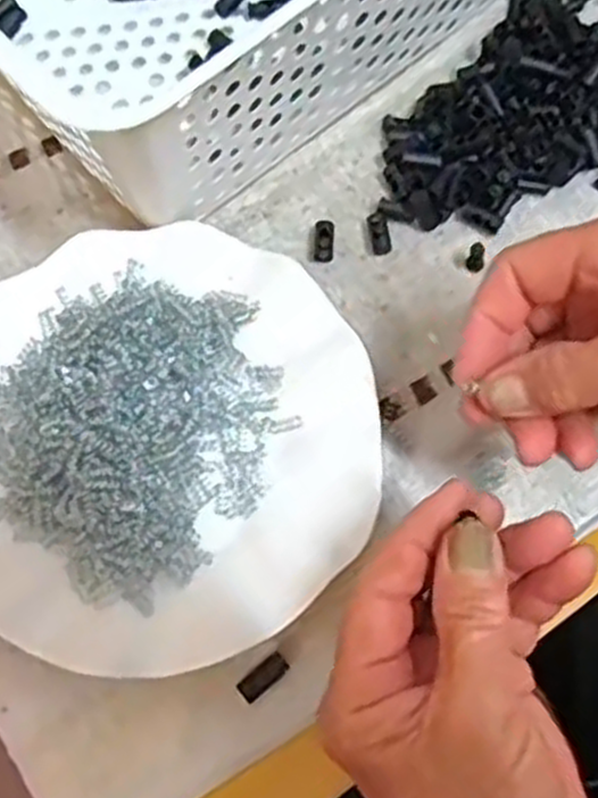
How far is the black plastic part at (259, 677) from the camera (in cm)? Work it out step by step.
Endpoints: (240, 696), (285, 657)
Real size ≈ 2.3 cm
Apparent size = √((285 - 240)² + (696 - 657)²) = 60 px
Focal length ≈ 880 px
Depth = focal length × real size / apparent size = 880 × 2.3 / 60 = 33.7 cm
